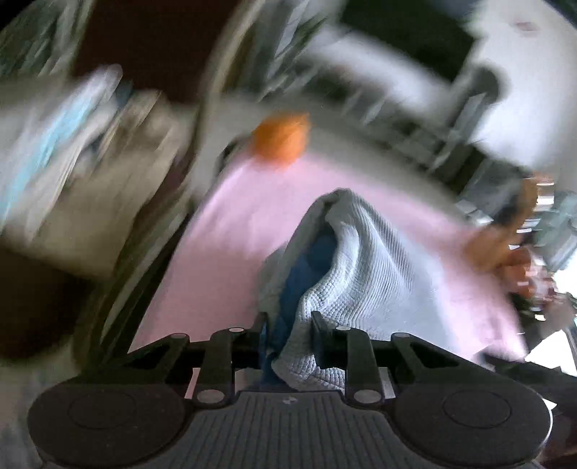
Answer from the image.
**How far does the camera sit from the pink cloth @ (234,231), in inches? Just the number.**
13.1

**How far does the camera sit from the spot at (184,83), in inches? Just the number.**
12.8

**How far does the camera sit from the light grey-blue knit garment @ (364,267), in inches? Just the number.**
6.6

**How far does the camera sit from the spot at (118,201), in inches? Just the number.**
8.7

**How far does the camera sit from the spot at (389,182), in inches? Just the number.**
65.4

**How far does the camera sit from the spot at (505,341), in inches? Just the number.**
15.0

